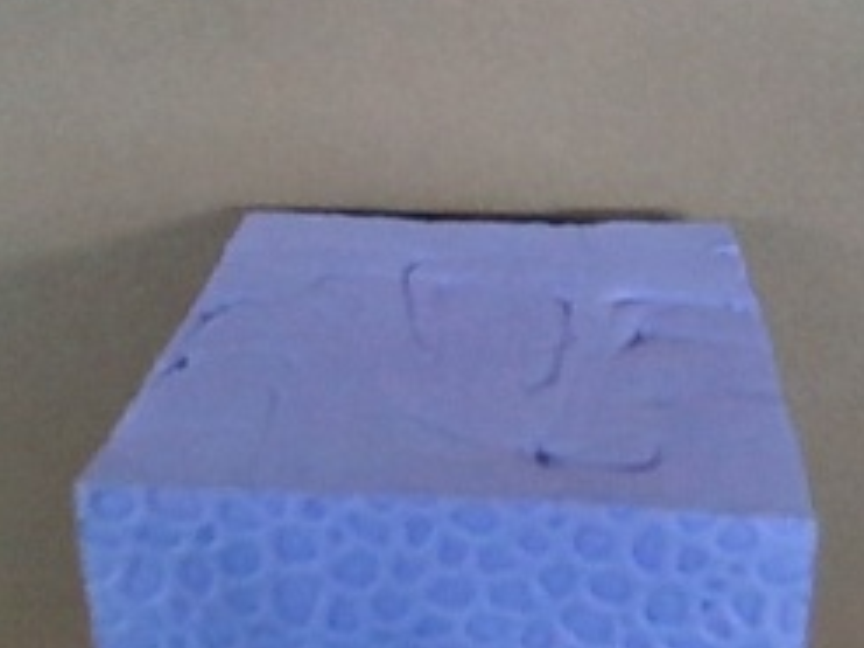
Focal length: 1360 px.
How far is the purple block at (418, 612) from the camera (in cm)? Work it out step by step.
Real size ≈ 5.8 cm
Edge pixels: (92, 612), (806, 612)
Apparent size = 806 − 92 = 714 px
Depth = focal length × real size / apparent size = 1360 × 5.8 / 714 = 11.0 cm
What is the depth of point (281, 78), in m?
0.162
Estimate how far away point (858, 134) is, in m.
0.169
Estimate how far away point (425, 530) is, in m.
0.107
